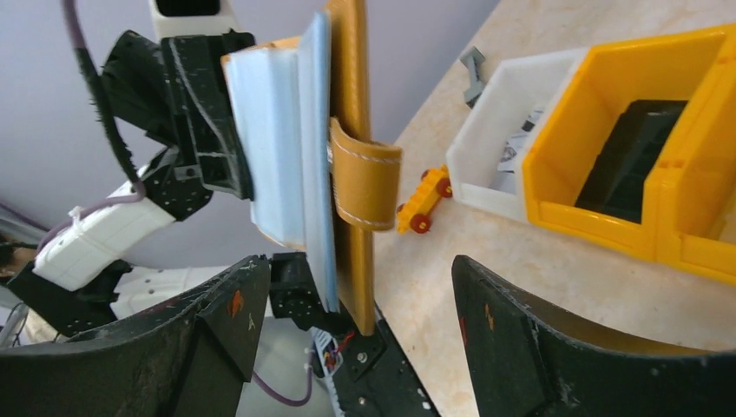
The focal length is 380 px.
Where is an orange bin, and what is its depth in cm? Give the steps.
Position in the image: (667, 67)
Endpoints: (579, 237), (655, 37)
Apparent size = sqrt((655 - 579)^2 + (237 - 37)^2) = 214 px
Actual size ≈ 18.2 cm
Depth = focal length * actual size / apparent size = 380 * 18.2 / 214 = 32.3 cm
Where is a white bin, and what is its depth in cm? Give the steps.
Position in the image: (529, 80)
Endpoints: (479, 209), (534, 55)
Apparent size = sqrt((534 - 479)^2 + (209 - 55)^2) = 164 px
Actual size ≈ 18.7 cm
Depth = focal length * actual size / apparent size = 380 * 18.7 / 164 = 43.3 cm
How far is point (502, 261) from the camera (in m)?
0.42
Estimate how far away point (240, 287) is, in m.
0.11
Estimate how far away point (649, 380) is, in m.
0.05
